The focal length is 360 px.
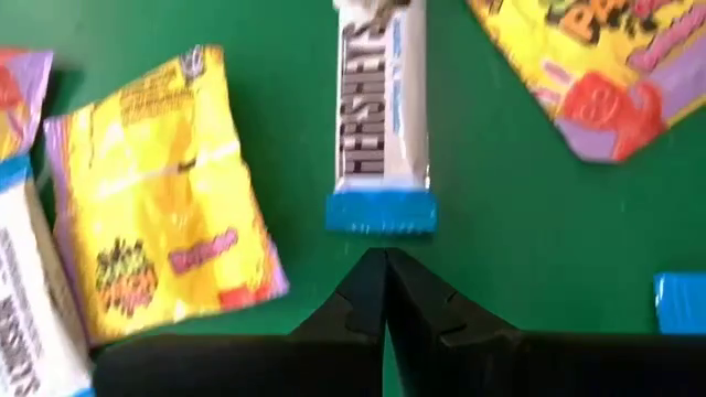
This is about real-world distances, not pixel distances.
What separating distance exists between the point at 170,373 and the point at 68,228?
4.68 inches

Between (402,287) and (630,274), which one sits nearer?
(402,287)

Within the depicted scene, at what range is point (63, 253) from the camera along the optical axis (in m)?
0.122

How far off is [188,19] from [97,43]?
1.49 inches

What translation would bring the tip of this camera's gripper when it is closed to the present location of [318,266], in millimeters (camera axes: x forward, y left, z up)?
(5, 22, -1)

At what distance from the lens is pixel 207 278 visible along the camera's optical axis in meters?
0.111

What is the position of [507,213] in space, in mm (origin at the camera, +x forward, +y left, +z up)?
(110, -47, -3)

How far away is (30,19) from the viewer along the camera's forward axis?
0.470 ft

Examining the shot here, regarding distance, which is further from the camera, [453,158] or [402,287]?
[453,158]

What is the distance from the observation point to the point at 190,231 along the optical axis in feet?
0.370

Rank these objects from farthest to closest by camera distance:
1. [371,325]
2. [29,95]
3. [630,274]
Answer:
[29,95], [630,274], [371,325]

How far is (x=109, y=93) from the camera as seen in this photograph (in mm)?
133

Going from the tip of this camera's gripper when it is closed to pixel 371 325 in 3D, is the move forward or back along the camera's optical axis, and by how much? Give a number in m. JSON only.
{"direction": "back", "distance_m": 0.049}

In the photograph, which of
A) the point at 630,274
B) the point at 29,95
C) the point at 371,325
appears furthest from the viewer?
the point at 29,95

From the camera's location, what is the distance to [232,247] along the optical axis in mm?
109

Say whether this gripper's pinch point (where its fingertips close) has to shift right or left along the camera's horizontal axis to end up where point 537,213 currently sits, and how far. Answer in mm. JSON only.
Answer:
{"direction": "right", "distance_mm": 45}

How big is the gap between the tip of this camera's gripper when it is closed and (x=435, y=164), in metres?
0.035

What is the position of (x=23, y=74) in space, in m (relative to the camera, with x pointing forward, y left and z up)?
(0.132, 0.124, 0.048)

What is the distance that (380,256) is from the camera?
0.320ft

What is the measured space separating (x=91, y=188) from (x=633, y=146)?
17.4 centimetres

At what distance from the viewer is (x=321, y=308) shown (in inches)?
2.65

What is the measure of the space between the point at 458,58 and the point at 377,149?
0.145 ft

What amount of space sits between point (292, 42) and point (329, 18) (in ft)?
0.051

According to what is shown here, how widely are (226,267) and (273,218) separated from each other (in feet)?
0.069

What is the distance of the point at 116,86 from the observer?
13.4cm

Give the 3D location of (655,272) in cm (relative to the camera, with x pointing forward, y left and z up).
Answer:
(10.2, -8.7, -2.0)
